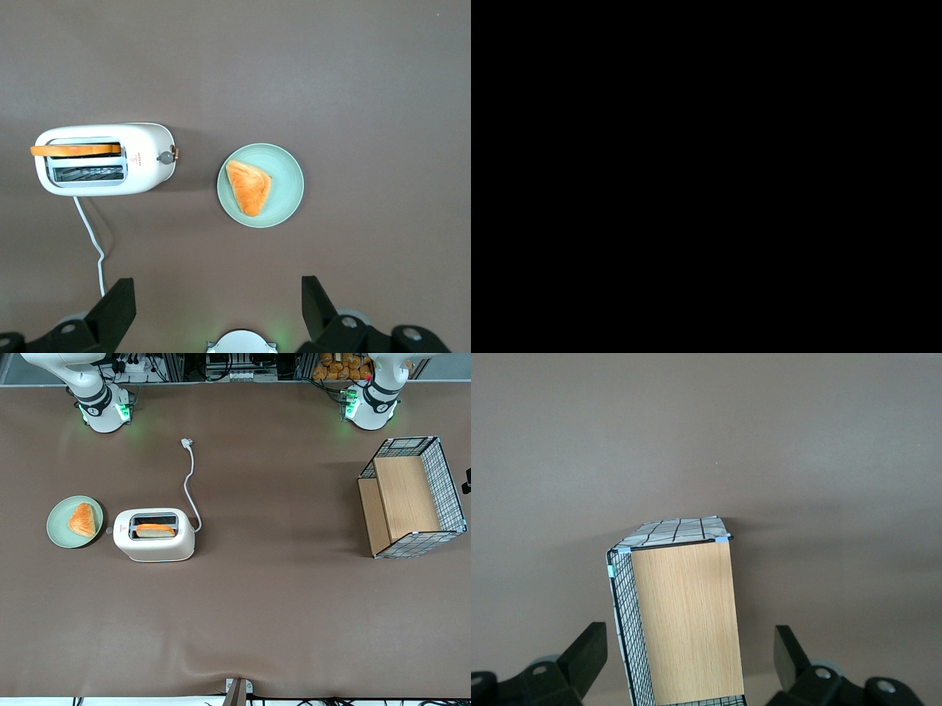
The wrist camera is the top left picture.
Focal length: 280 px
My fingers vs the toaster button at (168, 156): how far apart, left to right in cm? Looks like 12.3 centimetres to the left.
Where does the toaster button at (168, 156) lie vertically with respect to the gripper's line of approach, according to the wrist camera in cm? That's 4.4 centimetres up, gripper frame.
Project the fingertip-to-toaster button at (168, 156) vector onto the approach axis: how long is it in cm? Around 38.0 centimetres to go.
